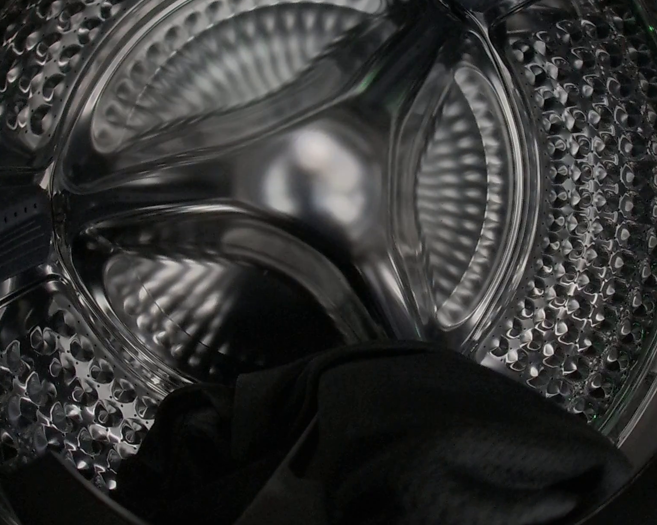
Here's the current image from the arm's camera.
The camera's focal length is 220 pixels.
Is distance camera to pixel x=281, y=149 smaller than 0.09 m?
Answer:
No
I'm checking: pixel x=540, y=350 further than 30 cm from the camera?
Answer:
No
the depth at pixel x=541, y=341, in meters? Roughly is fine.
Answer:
Its depth is about 0.15 m.
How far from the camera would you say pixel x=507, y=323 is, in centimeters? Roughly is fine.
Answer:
Depth: 20 cm.
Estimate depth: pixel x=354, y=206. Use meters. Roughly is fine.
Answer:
I'd estimate 0.16 m.
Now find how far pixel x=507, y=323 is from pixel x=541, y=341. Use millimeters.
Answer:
45 mm or so.
